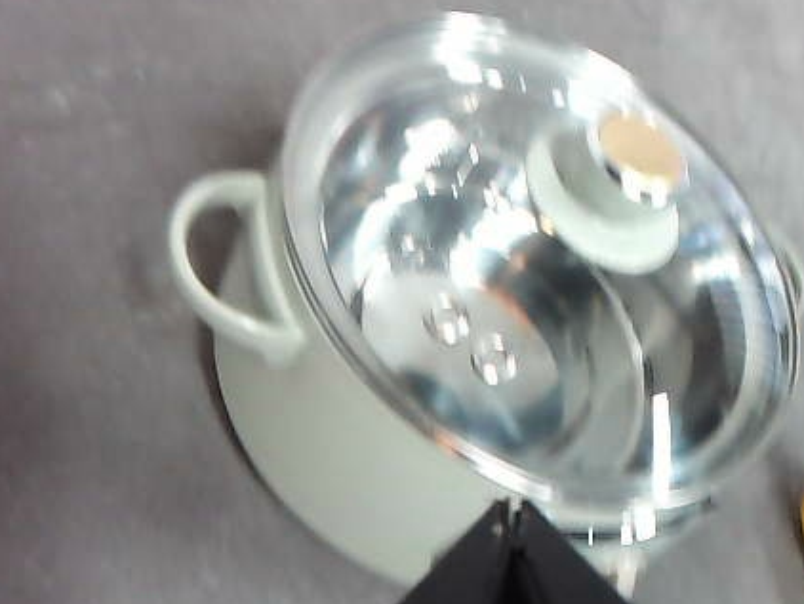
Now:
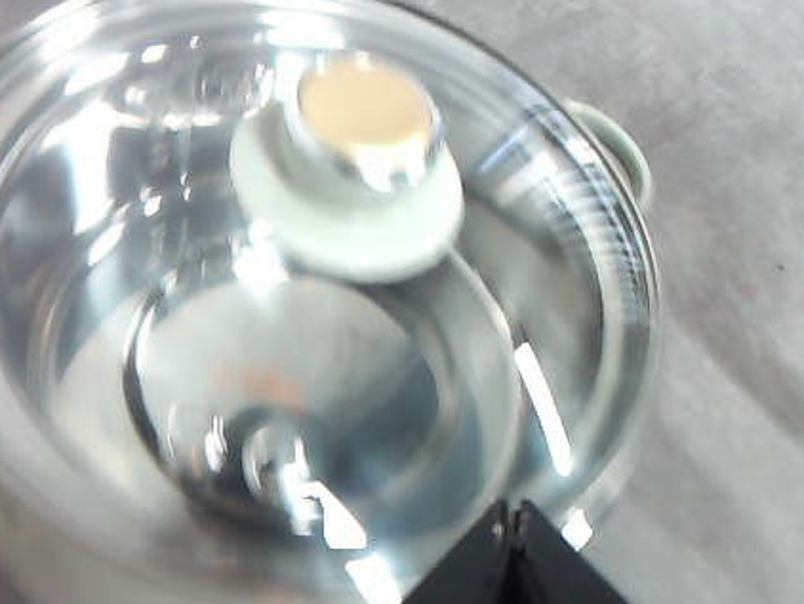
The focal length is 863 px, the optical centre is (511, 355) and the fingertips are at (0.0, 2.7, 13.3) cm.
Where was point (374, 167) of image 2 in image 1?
[632, 183]
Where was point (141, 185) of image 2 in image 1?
[431, 173]
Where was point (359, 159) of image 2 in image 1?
[624, 174]
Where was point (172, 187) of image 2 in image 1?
[449, 183]
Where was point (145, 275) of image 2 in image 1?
[402, 237]
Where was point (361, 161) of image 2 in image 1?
[624, 176]
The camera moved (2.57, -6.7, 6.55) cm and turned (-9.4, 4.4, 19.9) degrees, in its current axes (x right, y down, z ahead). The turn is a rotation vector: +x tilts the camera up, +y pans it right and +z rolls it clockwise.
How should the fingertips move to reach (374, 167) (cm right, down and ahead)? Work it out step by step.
In image 1: (632, 183)
Lens distortion: small
Without the rotation = (632, 183) rotated by (9.4, -4.4, -19.9) degrees = (477, 12)
Parallax in y = 12 - 167 = -155 px
Pixels from centre = 12 - 355 = -343 px
Depth = (focal length * move down - pixels from centre * move ahead) / parallax = (863 * (-6.7) - (-343) * 6.55) / (-155) = (-5782.1 - (-2246.65)) / (-155) = -3535.45 / (-155) = 22.8 cm
Right of the camera = (x - centre x) * depth / focal length = (374 - 511) * 22.8 / 863 = -3.6 cm
Down from the camera = (y - centre y) * depth / focal length = (167 - 355) * 22.8 / 863 = -5.0 cm
From the fingertips = (right, down, depth) - fingertips = (-3.6, -5.0, 22.8) - (0.0, 2.7, 13.3) = (-3.6, -7.7, 9.5) cm
Would closing now pinch that exact spot? no
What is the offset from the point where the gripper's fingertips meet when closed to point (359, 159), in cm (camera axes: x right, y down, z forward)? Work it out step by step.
In image 1: (624, 174)
Lens distortion: small
Without the rotation = (624, 174) rotated by (9.4, -4.4, -19.9) degrees = (466, 5)
Parallax in y = 5 - 159 = -154 px
Pixels from centre = 5 - 355 = -350 px
Depth = (focal length * move down - pixels from centre * move ahead) / parallax = (863 * (-6.7) - (-350) * 6.55) / (-154) = (-5782.1 - (-2292.5)) / (-154) = -3489.6 / (-154) = 22.7 cm
Right of the camera = (x - centre x) * depth / focal length = (359 - 511) * 22.7 / 863 = -4.0 cm
Down from the camera = (y - centre y) * depth / focal length = (159 - 355) * 22.7 / 863 = -5.2 cm
From the fingertips = (right, down, depth) - fingertips = (-4.0, -5.2, 22.7) - (0.0, 2.7, 13.3) = (-4.0, -7.9, 9.4) cm
Would closing now pinch that exact spot? no
